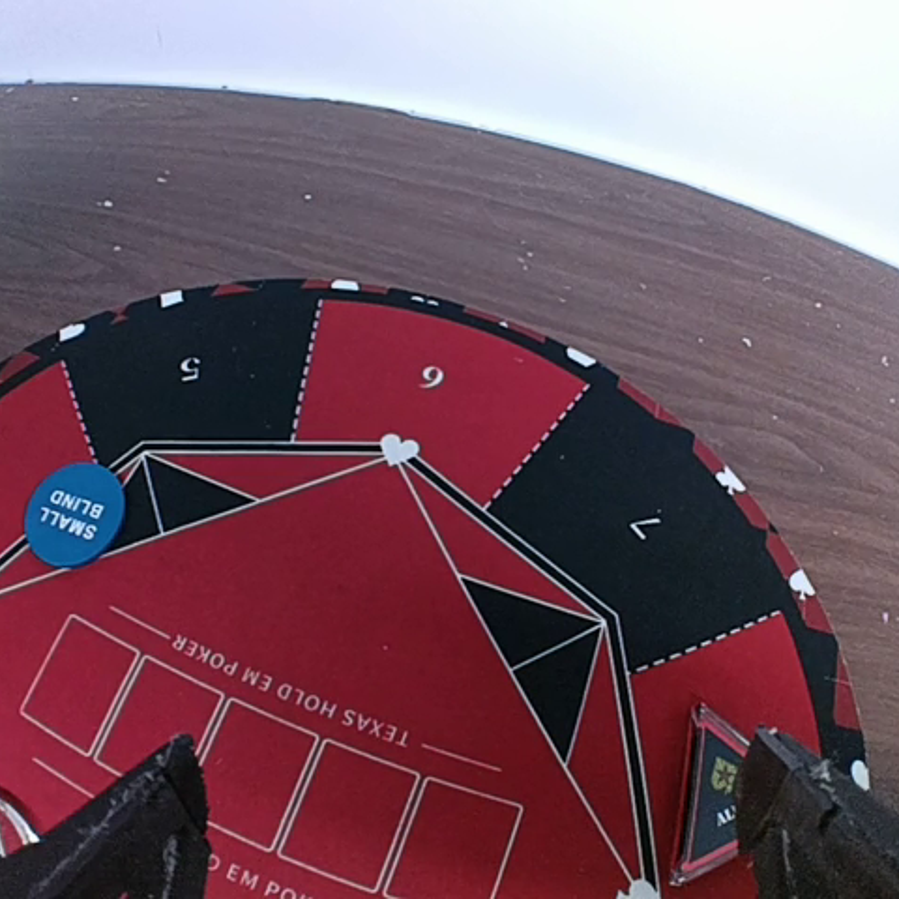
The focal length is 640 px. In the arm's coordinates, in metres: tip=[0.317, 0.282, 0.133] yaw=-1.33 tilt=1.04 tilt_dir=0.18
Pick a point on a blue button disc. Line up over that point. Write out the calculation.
Blue button disc: at (77, 506)
Going straight down, the gripper lands at: (444, 814)
Offset right in the picture ≈ -0.156 m
Offset up in the picture ≈ 0.105 m
Picture right, in the arm's axes = (cos(yaw), sin(yaw)) = (cos(-1.33), sin(-1.33)) = (0.238, -0.971)
Picture up, in the arm's axes = (-sin(yaw), cos(yaw)) = (0.971, 0.238)
Move = offset right × picture right + offset up × picture up = -0.156 × (0.238, -0.971) + 0.105 × (0.971, 0.238) = (0.065, 0.176) m
Target = tip + move = (0.317, 0.282) + (0.065, 0.176) = (0.382, 0.458) m
Distance to move = √(0.065² + 0.176²) = 0.188 m
Lined up already (within 0.02 m)? 0.188 ≥ 0.02, so no
